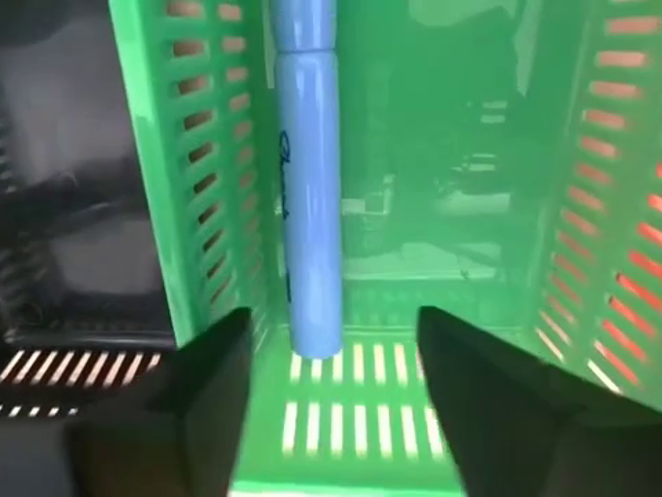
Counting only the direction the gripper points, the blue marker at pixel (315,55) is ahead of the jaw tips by 0.9 inches.
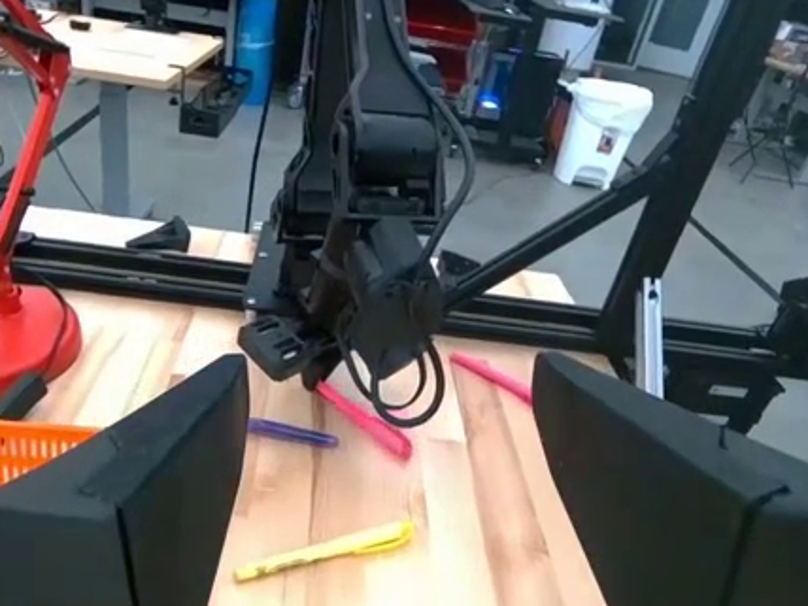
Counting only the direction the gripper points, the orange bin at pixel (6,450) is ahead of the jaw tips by 10.3 inches.
